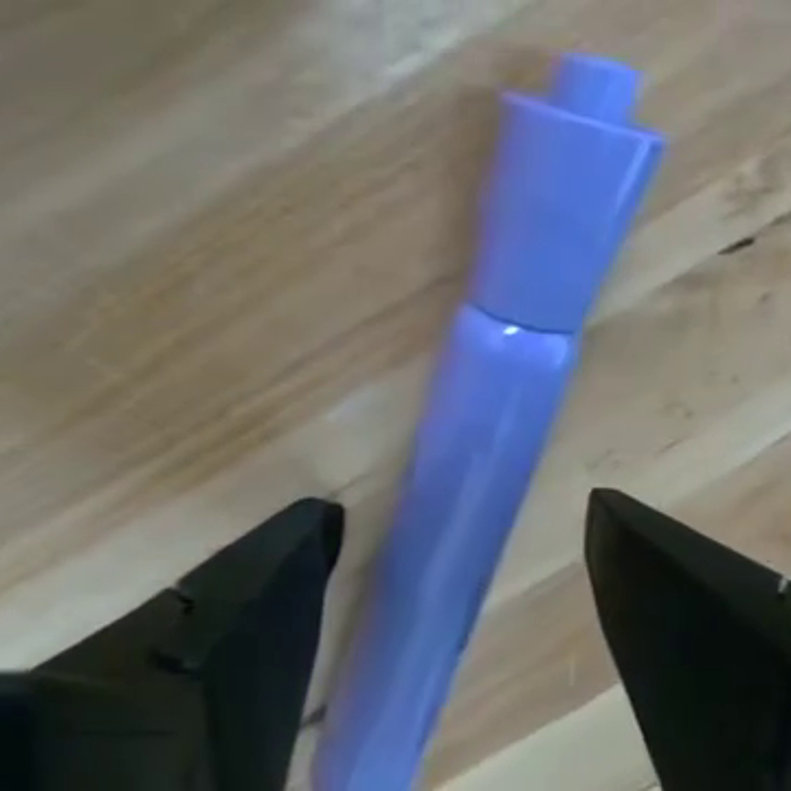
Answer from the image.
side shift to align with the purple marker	10 millimeters to the right
